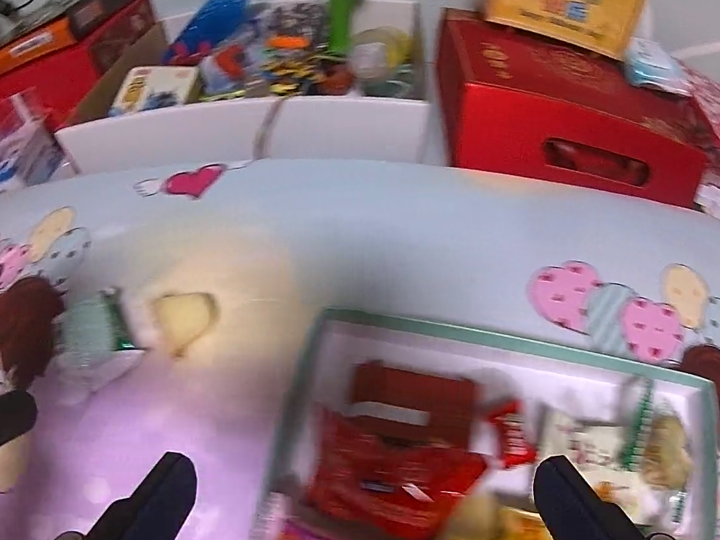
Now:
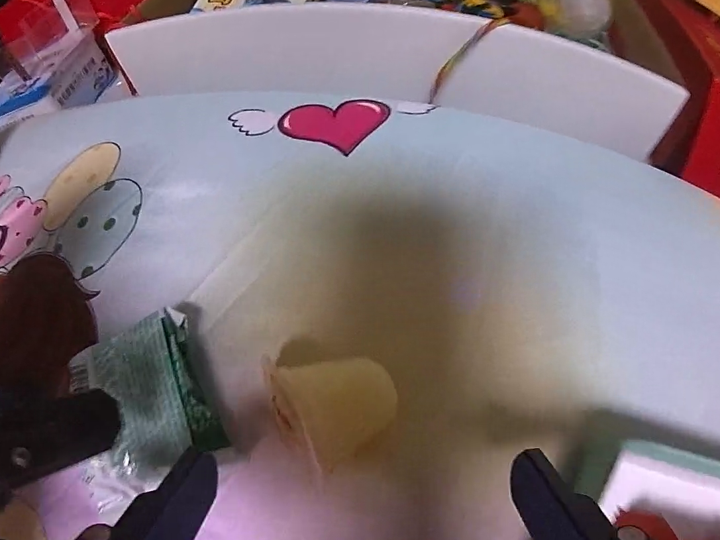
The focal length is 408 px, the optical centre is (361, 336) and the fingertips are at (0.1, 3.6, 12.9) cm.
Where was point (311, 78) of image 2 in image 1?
[180, 155]
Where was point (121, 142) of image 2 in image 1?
[74, 206]
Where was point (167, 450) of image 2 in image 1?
[104, 354]
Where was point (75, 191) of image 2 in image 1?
[47, 238]
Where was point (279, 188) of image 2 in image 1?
[164, 222]
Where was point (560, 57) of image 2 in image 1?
[334, 108]
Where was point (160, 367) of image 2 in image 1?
[101, 319]
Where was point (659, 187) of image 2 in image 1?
[419, 176]
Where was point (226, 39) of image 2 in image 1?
[131, 134]
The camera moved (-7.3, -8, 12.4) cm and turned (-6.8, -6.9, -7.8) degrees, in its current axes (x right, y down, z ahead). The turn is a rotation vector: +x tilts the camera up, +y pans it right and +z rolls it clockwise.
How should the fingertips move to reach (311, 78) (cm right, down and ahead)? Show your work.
In image 1: (180, 155)
Lens distortion: too large to triangulate
Depth: about 22.3 cm
Right of the camera: about -3.2 cm
Down from the camera: about -16.6 cm
Offset = (right, down, depth) - fingertips = (-3.2, -16.6, 22.3) - (0.1, 3.6, 12.9) = (-3.3, -20.2, 9.4) cm
Between the fingers? no
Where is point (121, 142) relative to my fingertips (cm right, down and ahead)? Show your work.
In image 1: (74, 206)
Lens distortion: too large to triangulate
Depth: about 19.9 cm
Right of the camera: about -14.8 cm
Down from the camera: about -12.0 cm
Offset = (right, down, depth) - fingertips = (-14.8, -12.0, 19.9) - (0.1, 3.6, 12.9) = (-14.9, -15.6, 7.0) cm
Between the fingers? no
